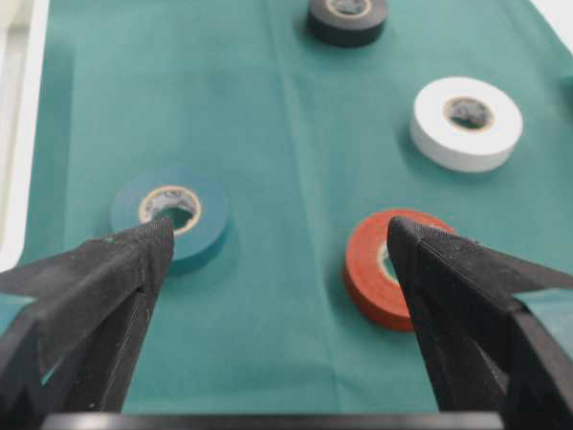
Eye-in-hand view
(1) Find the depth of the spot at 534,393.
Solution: 9.3 centimetres
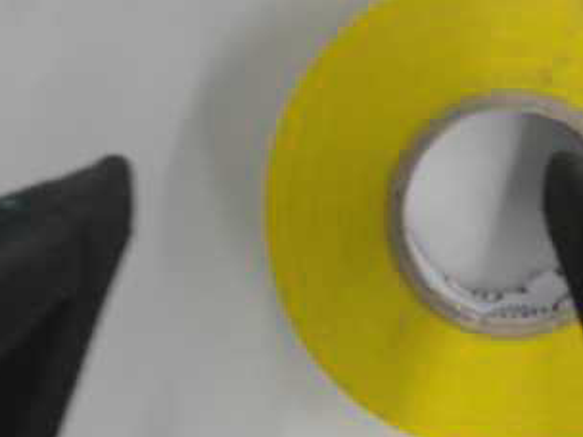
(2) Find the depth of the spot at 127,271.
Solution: 20.9 centimetres
